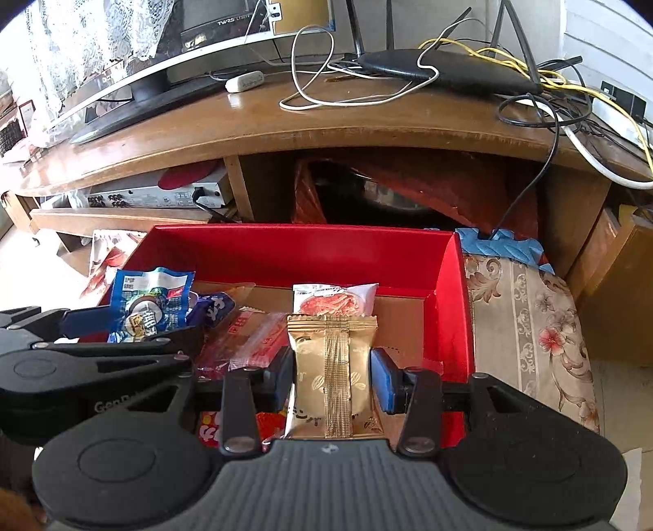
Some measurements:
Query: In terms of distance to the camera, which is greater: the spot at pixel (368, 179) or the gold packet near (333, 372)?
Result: the spot at pixel (368, 179)
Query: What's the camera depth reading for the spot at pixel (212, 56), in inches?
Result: 20.6 inches
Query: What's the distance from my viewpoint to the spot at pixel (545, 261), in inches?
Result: 11.0 inches
